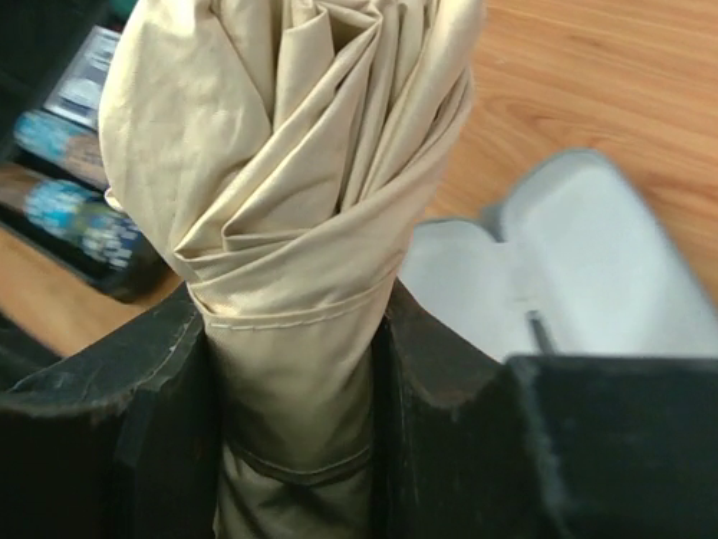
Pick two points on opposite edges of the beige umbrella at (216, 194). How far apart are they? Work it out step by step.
Actual span ≈ 4.9 cm
Opposite edges: (106, 168), (408, 240)
Span in the image = √((408 - 106)² + (240 - 168)²) = 310 px
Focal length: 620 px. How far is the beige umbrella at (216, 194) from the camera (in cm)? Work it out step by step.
Depth = focal length · actual span / span in the image = 620 · 4.9 / 310 = 9.8 cm
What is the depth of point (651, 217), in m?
0.318
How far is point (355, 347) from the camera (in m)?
0.100
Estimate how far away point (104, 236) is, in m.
0.451
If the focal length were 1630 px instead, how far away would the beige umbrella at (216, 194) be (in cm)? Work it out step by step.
Depth = focal length · actual span / span in the image = 1630 · 4.9 / 310 = 25.8 cm
